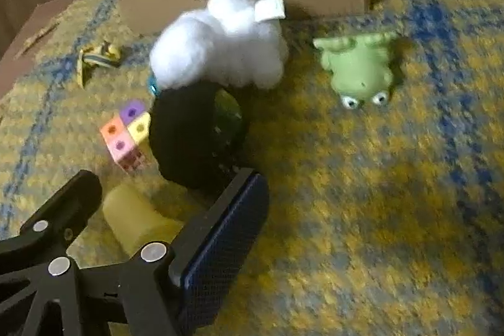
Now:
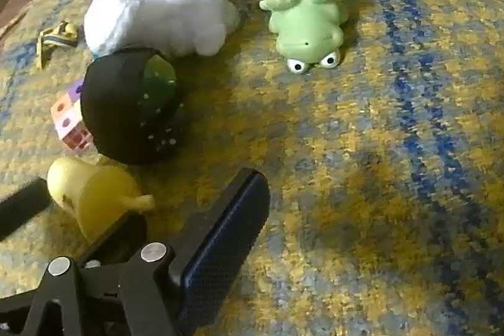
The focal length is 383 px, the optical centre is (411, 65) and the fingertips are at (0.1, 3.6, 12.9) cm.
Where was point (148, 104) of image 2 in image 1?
[219, 137]
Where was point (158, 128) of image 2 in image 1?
[226, 158]
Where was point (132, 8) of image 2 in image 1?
[207, 49]
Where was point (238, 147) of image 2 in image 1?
[299, 176]
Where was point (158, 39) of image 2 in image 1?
[219, 73]
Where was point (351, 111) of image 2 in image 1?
[403, 146]
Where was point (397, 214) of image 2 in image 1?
[447, 236]
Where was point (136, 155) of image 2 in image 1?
[199, 181]
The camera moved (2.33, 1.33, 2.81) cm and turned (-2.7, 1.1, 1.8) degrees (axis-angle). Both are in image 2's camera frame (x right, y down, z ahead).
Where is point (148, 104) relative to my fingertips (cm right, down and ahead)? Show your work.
In image 1: (219, 137)
Lens distortion: too large to triangulate
Depth ≈ 14.9 cm
Right of the camera ≈ -12.4 cm
Down from the camera ≈ 1.8 cm
Offset = (right, down, depth) - fingertips = (-12.4, 1.8, 14.9) - (0.1, 3.6, 12.9) = (-12.5, -1.8, 2.0) cm
Between the fingers? no
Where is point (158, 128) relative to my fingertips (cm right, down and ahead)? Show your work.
In image 1: (226, 158)
Lens distortion: too large to triangulate
Depth ≈ 15.5 cm
Right of the camera ≈ -12.3 cm
Down from the camera ≈ 3.1 cm
Offset = (right, down, depth) - fingertips = (-12.3, 3.1, 15.5) - (0.1, 3.6, 12.9) = (-12.4, -0.5, 2.6) cm
Between the fingers? no
